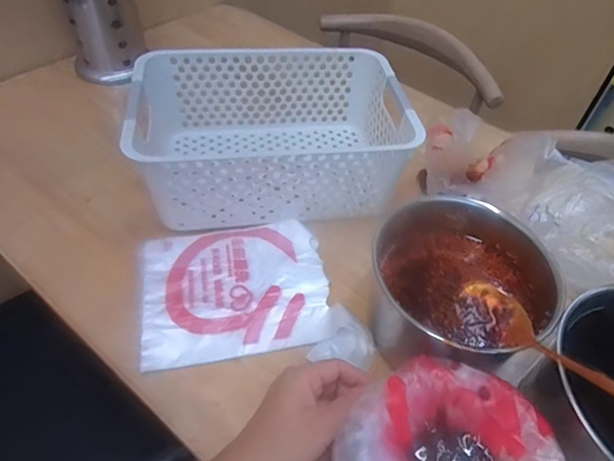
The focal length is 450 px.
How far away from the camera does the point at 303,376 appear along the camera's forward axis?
13.72 inches

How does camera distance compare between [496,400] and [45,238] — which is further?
[45,238]

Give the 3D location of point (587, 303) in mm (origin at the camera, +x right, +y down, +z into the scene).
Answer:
(226, 59, 356)

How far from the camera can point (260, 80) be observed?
580 mm

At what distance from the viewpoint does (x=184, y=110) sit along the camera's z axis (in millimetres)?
593

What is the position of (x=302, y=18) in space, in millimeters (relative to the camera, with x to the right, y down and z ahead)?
(-12, -568, 1188)

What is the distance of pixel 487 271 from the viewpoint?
1.405 feet

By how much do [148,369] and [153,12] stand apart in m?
0.73

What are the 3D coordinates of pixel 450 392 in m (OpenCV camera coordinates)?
(0.108, 0.121, 0.338)

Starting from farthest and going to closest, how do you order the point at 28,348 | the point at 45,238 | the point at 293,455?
the point at 28,348, the point at 45,238, the point at 293,455

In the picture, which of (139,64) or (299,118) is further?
(299,118)

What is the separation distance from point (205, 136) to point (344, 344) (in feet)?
1.13

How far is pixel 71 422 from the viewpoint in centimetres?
89.1

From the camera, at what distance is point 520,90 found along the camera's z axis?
4.293ft

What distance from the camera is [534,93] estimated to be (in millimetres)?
1289

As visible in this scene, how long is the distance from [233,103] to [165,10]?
1.439 feet

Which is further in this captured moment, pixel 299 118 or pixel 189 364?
pixel 299 118

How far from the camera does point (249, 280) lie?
1.551 feet

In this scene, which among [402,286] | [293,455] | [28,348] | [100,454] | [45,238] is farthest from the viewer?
[100,454]

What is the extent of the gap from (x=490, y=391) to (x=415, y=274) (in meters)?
0.12

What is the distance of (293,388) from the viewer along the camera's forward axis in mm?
342

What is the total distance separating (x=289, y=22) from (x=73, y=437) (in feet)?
3.45

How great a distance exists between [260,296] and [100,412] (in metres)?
0.65
